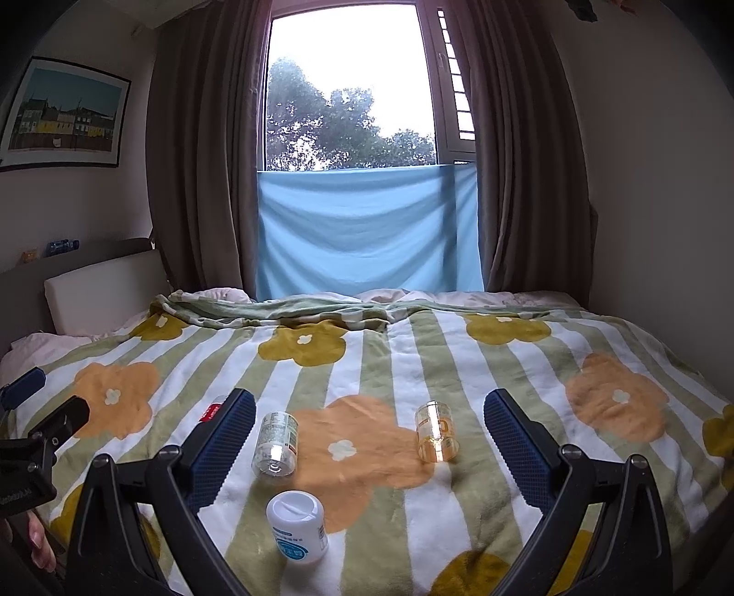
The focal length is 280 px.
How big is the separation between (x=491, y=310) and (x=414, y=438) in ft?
2.084

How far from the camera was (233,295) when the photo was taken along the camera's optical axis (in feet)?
3.124

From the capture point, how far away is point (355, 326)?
0.800 meters

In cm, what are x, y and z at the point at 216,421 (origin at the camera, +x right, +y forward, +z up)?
(-5.3, 8.5, -3.9)

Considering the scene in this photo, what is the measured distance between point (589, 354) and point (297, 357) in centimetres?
71.1

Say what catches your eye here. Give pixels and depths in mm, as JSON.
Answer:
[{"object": "amber jar", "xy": [436, 430], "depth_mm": 360}, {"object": "pale-label jar", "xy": [275, 442], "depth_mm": 342}, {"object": "white jar", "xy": [297, 527], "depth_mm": 206}]

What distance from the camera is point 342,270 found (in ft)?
4.259

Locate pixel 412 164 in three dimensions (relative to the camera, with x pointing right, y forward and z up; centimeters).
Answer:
(21.3, 119.0, 70.2)

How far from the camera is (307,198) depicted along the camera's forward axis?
1205 mm

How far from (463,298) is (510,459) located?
3.251 feet

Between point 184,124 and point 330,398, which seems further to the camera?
point 184,124

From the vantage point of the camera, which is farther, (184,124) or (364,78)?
(364,78)

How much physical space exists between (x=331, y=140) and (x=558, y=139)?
1075 millimetres

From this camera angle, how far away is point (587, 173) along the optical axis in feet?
2.842

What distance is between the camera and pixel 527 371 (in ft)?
1.713

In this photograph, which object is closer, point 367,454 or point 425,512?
point 425,512

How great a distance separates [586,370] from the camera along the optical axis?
47.5 cm

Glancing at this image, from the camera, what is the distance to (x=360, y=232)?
1.251 meters
